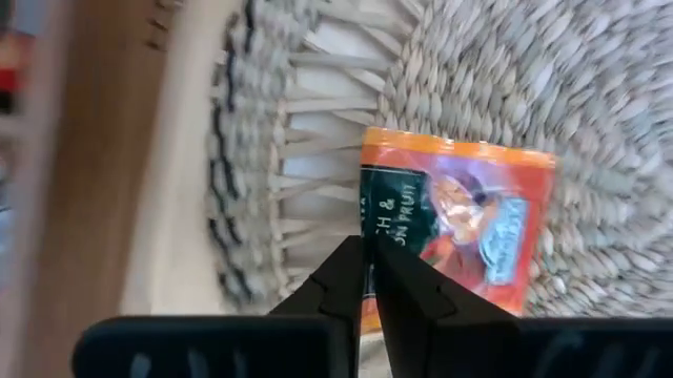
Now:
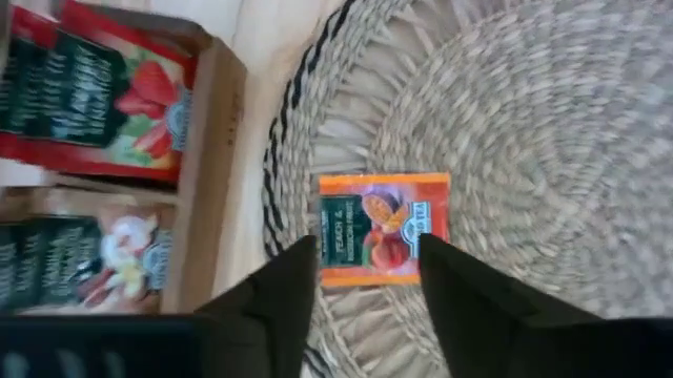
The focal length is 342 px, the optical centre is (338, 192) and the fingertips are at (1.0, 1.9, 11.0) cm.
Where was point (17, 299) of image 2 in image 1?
out of view
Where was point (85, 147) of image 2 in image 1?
out of view
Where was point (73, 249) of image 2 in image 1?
out of view
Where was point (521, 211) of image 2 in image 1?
[613, 198]
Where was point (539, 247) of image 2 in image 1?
[633, 255]
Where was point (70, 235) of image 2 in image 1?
out of view
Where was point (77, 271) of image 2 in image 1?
out of view
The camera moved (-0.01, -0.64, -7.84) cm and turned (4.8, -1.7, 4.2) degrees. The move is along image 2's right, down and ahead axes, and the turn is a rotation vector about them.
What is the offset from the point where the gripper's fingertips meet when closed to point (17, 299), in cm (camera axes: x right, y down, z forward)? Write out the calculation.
Match in image 1: out of view, so can't triangulate
Depth ≈ 14.6 cm
Right of the camera ≈ -13.9 cm
Down from the camera ≈ 4.7 cm
Offset = (right, down, depth) − fingertips = (-13.9, 4.7, 14.6) − (1.0, 1.9, 11.0) = (-14.9, 2.8, 3.6) cm
Would the fingertips close on that exact spot? no
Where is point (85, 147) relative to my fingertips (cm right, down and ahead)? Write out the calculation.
Match in image 1: out of view, so can't triangulate
Depth ≈ 13.9 cm
Right of the camera = (x − centre x) × depth ÷ focal length = (85 − 338) × 13.9 ÷ 342 = -10.3 cm
Down from the camera = (y − centre y) × depth ÷ focal length = (147 − 192) × 13.9 ÷ 342 = -1.8 cm
Offset = (right, down, depth) − fingertips = (-10.3, -1.8, 13.9) − (1.0, 1.9, 11.0) = (-11.3, -3.7, 2.9) cm
Would the fingertips close on that exact spot? no
